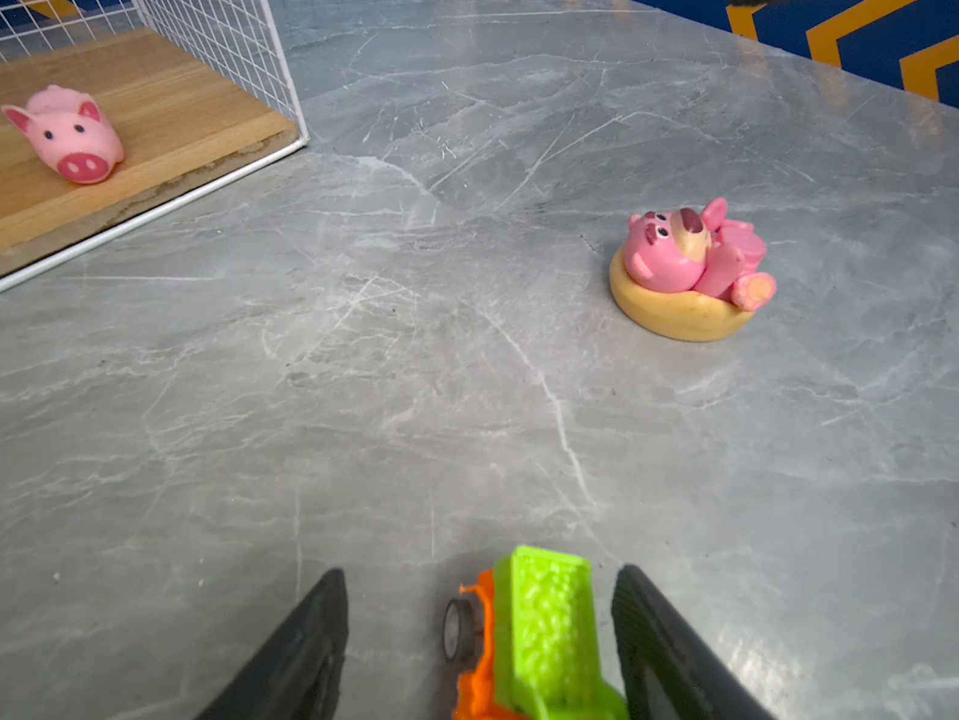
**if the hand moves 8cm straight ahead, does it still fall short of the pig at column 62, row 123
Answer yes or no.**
yes

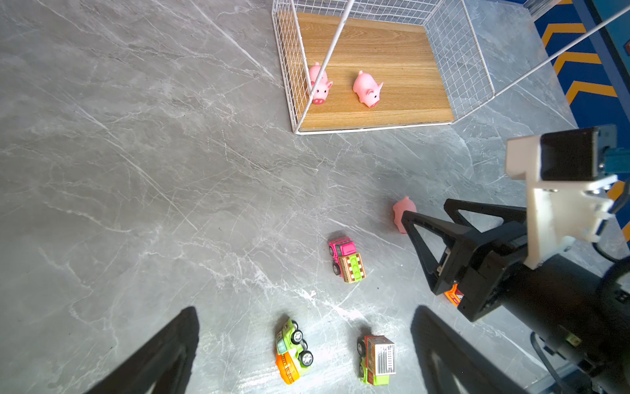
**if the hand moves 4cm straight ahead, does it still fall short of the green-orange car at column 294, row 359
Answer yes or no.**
yes

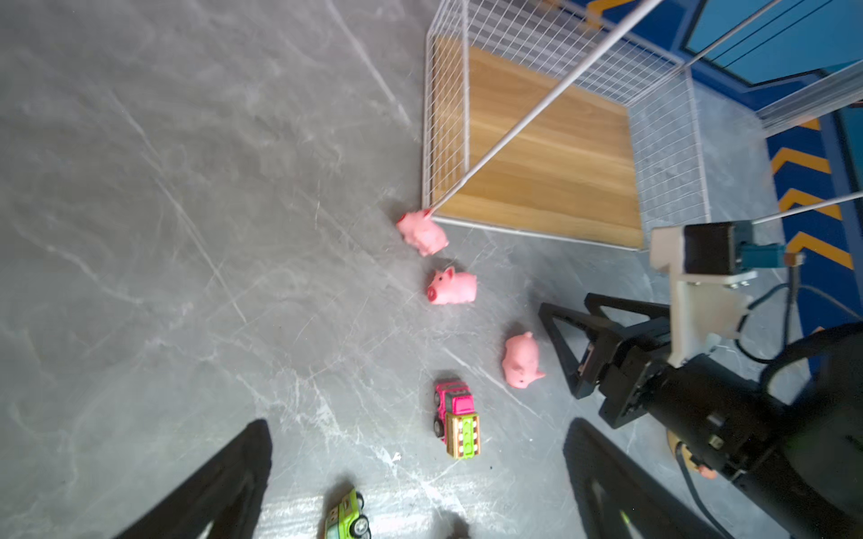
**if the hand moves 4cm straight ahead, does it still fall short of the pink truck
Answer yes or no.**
yes

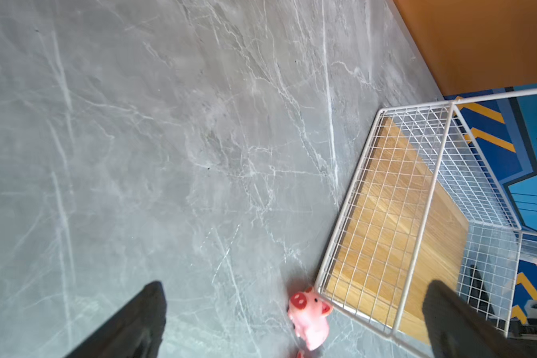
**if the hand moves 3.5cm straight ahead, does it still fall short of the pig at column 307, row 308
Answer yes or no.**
yes

